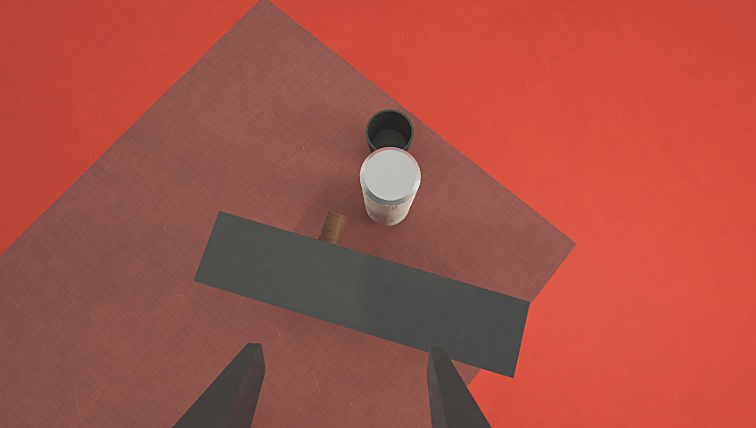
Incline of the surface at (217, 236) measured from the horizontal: 0 deg
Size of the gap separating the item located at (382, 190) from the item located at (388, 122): 2.1 centimeters
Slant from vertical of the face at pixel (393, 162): 90 deg
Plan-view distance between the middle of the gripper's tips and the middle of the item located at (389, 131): 19.3 centimeters
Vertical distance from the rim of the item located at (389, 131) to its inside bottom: 4.5 centimeters
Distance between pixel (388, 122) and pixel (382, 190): 15.9 centimeters
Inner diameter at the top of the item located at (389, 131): 4.9 centimeters
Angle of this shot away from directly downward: 10 deg
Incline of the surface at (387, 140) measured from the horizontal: 0 deg
